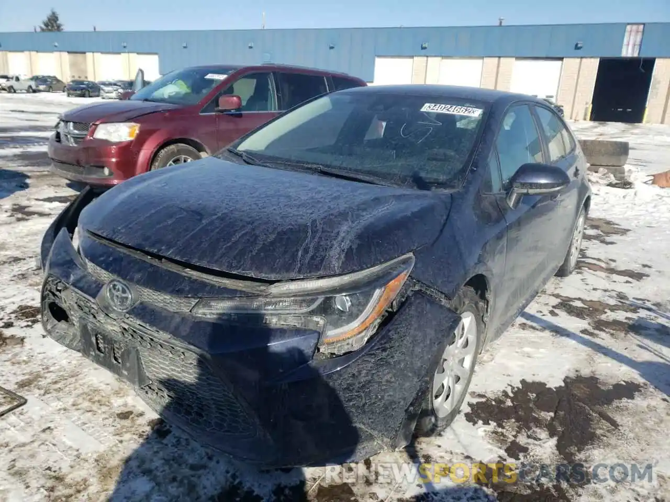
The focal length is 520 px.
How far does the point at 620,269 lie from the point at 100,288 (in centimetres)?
490

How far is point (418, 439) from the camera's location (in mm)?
2488

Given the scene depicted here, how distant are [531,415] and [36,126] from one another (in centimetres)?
1678

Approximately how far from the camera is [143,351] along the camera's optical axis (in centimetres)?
198

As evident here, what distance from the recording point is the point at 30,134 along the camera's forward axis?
1334 cm

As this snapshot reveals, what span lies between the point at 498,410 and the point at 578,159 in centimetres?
274

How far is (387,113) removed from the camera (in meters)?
3.31

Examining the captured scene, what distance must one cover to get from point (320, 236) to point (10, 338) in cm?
221

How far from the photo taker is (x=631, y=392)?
3.05 meters

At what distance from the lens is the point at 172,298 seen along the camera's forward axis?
1.93 meters

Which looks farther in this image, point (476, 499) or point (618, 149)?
point (618, 149)

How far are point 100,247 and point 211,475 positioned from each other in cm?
107

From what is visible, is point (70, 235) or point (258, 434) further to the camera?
point (70, 235)

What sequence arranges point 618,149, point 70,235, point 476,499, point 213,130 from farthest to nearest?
point 618,149, point 213,130, point 70,235, point 476,499

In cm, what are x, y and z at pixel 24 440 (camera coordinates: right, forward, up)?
(-136, 227, -83)

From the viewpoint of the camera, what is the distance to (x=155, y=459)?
221 cm

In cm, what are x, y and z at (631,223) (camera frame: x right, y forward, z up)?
(408, 713, 39)

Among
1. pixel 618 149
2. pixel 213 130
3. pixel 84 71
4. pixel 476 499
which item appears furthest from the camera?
pixel 84 71

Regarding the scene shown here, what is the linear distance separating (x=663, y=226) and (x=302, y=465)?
272 inches

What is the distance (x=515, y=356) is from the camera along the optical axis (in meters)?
3.33

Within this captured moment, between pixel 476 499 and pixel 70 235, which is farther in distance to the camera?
pixel 70 235

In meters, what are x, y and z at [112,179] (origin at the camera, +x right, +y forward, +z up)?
(-2.43, 5.66, 0.79)

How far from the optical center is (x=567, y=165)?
4.15 m
